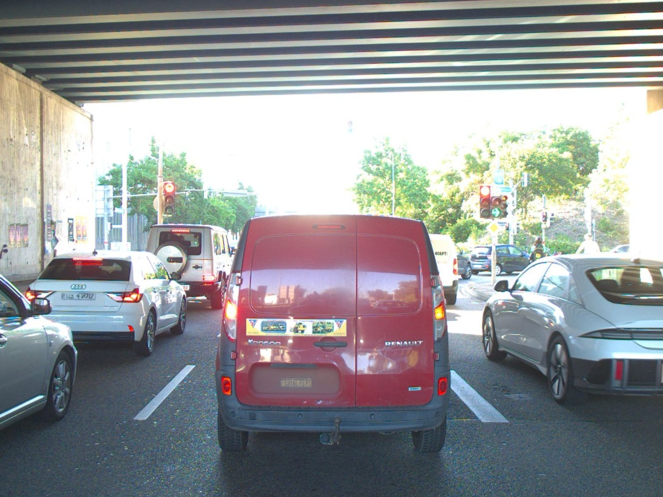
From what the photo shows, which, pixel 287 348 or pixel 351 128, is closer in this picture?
pixel 287 348

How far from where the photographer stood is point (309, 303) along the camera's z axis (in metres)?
5.07

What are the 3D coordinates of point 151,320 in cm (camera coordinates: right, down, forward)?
(-251, 97, 1016)

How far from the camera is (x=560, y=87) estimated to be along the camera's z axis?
59.5ft

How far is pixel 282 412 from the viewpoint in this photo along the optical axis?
5.08 m

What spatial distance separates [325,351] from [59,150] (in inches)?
561

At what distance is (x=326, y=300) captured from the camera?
16.6 ft

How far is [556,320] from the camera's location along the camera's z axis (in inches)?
303

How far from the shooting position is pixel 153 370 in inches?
357

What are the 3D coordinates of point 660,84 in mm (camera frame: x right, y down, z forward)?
(8179, -3894, 17979)

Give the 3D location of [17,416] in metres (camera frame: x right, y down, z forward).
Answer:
(-2.38, 1.22, 5.51)

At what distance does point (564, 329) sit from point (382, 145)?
68.5 m

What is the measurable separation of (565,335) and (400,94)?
1240 cm

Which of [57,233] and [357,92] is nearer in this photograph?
[57,233]

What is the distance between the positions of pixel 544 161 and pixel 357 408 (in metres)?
67.5

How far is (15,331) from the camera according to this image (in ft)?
17.4

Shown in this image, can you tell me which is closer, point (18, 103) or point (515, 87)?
point (18, 103)

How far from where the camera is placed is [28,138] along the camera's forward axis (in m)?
15.6

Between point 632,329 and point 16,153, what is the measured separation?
12811 mm

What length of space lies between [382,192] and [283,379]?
6988 cm

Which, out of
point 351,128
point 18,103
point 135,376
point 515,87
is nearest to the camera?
point 135,376

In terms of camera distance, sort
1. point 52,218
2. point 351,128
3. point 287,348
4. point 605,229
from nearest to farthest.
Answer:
point 287,348, point 52,218, point 351,128, point 605,229

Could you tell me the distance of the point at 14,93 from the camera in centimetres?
1487
